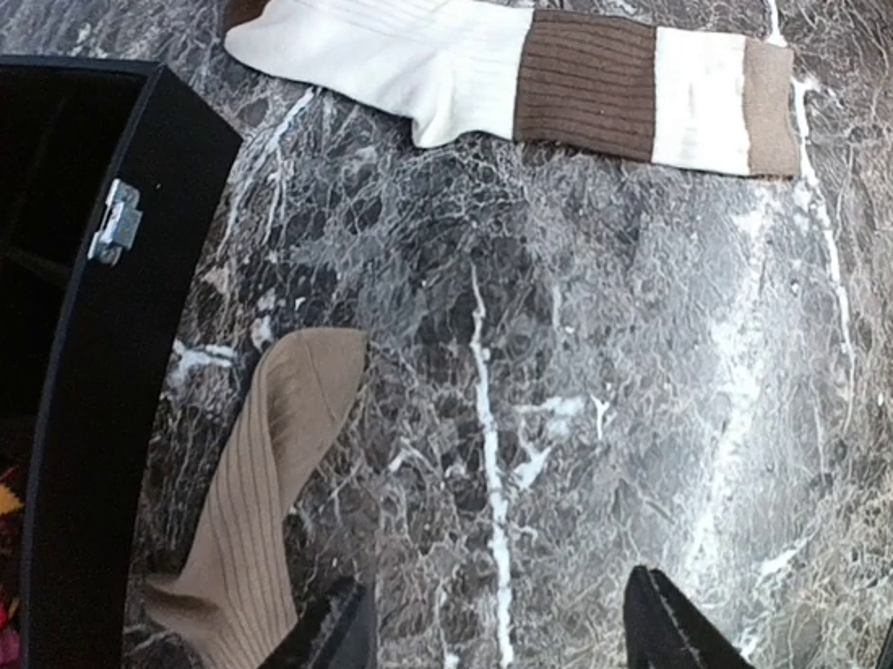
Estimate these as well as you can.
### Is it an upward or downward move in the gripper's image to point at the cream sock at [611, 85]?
up

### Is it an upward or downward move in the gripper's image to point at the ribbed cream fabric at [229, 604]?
down

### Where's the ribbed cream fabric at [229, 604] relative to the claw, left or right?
left

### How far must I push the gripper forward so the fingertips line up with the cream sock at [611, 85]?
19.7 centimeters

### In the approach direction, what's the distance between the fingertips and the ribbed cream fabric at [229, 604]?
7.1 centimeters

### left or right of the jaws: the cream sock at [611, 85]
right

